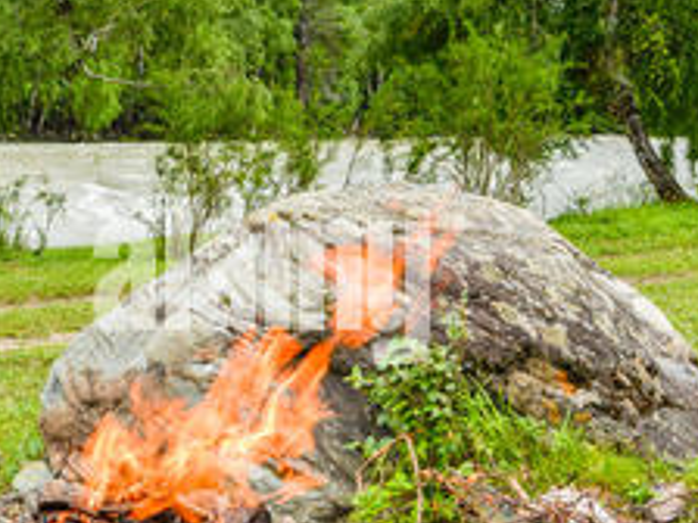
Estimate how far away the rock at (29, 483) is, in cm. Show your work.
Edge pixels: (44, 461), (19, 501)
Physical size ~ 21.1 cm
Apparent size = sqrt((44 - 19)**2 + (501 - 461)**2) = 47 px
Focal length ~ 980 px
Depth = focal length * physical size / apparent size = 980 * 21.1 / 47 = 440.0 cm
